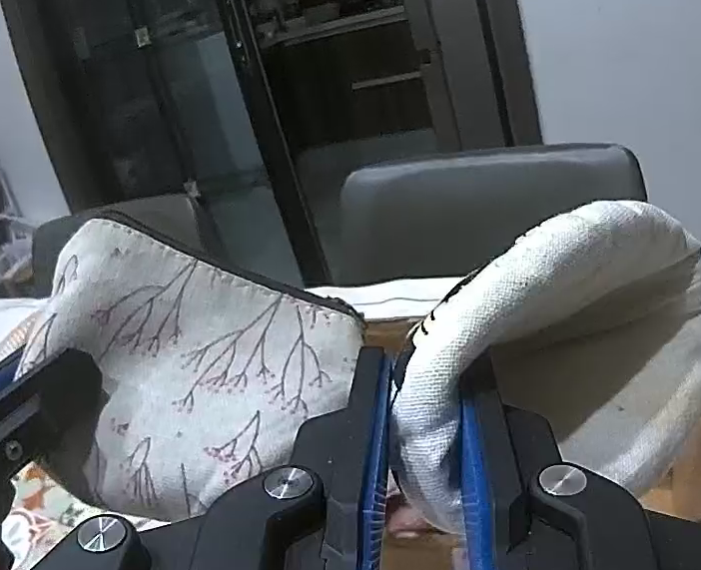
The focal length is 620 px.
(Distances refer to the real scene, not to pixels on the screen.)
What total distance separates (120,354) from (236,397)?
3.7cm

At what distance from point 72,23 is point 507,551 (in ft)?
6.896

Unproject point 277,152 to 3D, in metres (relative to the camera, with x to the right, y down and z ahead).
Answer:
(-0.213, -0.374, 1.724)

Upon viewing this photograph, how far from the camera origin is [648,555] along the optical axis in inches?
2.50

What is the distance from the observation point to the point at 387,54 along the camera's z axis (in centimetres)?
324.0

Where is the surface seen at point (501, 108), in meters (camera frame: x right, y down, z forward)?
(0.373, -0.435, 1.447)

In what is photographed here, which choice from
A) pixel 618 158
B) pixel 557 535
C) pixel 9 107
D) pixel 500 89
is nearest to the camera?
pixel 557 535

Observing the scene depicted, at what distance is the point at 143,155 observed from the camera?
1.925m

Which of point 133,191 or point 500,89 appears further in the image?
point 133,191

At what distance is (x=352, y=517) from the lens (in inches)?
3.16

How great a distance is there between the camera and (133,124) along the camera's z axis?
1.873 m

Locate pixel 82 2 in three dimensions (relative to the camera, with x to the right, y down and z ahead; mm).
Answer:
(-885, -862, 1688)

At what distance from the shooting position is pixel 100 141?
1951 mm

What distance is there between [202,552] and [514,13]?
1369 mm

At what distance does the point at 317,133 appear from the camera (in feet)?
11.785

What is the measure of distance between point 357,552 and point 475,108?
157.1 centimetres

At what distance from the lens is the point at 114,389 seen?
0.174m

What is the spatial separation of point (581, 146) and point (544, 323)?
0.569 metres

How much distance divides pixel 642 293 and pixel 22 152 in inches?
87.79

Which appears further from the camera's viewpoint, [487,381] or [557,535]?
[487,381]

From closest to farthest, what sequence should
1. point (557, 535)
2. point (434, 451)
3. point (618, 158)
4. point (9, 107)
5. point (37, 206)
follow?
1. point (557, 535)
2. point (434, 451)
3. point (618, 158)
4. point (9, 107)
5. point (37, 206)

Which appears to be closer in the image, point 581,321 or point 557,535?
point 557,535

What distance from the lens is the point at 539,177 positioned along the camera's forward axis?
25.05 inches
